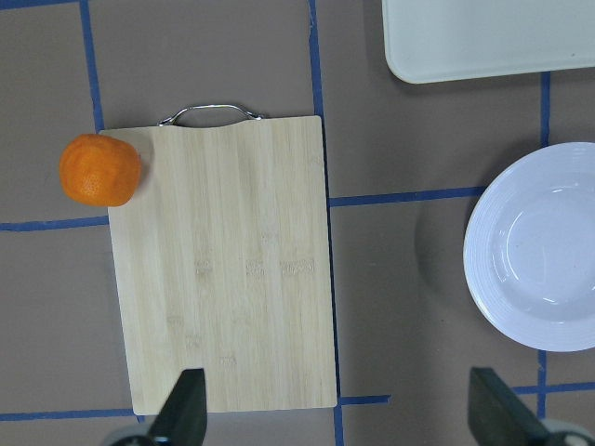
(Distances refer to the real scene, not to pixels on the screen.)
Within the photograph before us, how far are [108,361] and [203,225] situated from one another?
0.209 meters

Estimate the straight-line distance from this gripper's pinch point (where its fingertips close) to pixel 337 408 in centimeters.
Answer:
39.4

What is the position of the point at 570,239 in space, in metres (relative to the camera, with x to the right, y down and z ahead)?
(0.299, 0.016, 0.476)

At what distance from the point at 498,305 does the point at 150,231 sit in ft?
1.279

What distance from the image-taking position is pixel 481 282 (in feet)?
1.511

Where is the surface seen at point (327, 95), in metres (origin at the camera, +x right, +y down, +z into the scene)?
(0.030, -0.140, 0.465)

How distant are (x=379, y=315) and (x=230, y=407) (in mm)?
208

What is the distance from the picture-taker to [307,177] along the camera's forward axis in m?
0.470

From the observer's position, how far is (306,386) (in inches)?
19.88

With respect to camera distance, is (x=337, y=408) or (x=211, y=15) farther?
(x=337, y=408)

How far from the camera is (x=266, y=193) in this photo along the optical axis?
47.2cm

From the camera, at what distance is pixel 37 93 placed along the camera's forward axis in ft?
1.557

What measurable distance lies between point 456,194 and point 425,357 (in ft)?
0.632

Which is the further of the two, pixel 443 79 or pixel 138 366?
pixel 138 366

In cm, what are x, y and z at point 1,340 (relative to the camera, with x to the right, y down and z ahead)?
(-36.0, 14.0, 51.8)

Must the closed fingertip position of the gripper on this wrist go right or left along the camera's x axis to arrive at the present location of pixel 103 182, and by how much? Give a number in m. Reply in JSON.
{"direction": "left", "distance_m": 0.196}

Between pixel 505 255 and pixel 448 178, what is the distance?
0.344 ft

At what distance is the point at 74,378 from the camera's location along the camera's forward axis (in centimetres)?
52.2

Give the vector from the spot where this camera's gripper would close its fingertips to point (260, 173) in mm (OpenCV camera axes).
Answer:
(-55, -113, 309)

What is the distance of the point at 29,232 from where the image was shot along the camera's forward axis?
497 mm

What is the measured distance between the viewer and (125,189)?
1.389ft

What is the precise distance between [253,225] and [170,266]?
0.344ft

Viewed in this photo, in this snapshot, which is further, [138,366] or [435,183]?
[138,366]

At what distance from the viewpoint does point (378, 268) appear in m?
0.491

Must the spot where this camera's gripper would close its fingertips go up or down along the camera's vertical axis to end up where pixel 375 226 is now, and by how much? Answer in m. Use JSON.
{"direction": "up", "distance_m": 0.056}
